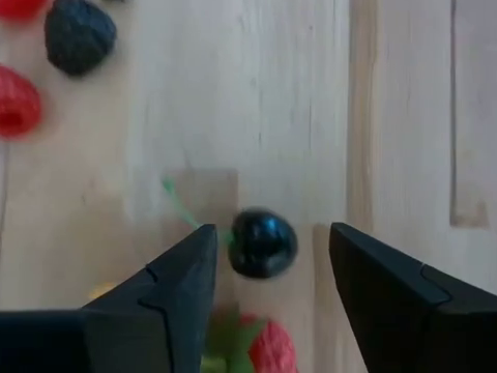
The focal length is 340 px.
**If fog creeps into the image from the top edge, which of the glossy black cherry at <263, 244> or the raspberry at <1, 101> is swallowed first?
(A) the raspberry (B) the glossy black cherry**
A

**A point one quarter of the way from the raspberry at <1, 101> toward the knobbly blackberry at <80, 35> lies on which side of the raspberry at <1, 101>, left or right?
(A) left (B) right**
B

**Suppose the knobbly blackberry at <80, 35> were carried across to the other side of the gripper. Would the gripper then be to the right of it, as the camera sees it?
(A) yes (B) no**
B

**Which direction would be a mistaken instruction for sliding from the raspberry at <1, 101> over to the glossy black cherry at <263, 244> in this image, left or right?
(A) left (B) right**
A

